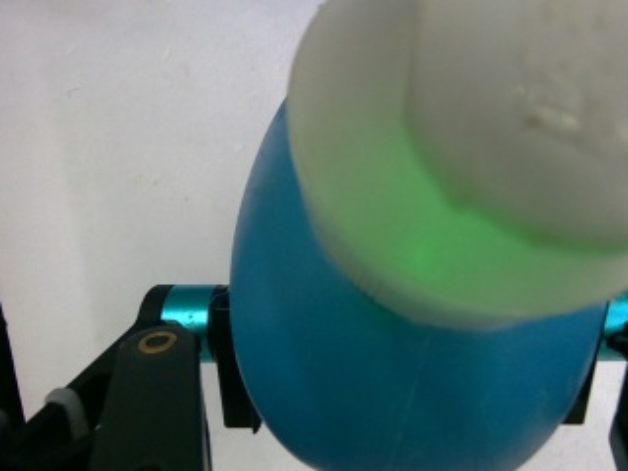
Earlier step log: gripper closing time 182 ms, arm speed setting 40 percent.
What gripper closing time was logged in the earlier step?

182 ms

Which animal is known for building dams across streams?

The beaver

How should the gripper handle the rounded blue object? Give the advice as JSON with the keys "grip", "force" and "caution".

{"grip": "hold it evenly from both sides", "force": "gentle but firm", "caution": "the curved surface may slip, so lift slowly and keep it steady"}

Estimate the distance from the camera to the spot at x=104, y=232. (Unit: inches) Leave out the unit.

9.1

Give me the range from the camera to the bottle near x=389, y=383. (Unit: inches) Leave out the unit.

2.3

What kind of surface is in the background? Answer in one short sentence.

It is a plain, pale surface with a few small marks.

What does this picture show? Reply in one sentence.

A close-up view past a black gripper with teal metallic parts shows a rounded blue object with a whitish, translucent-looking piece in front of it that has a green glow.

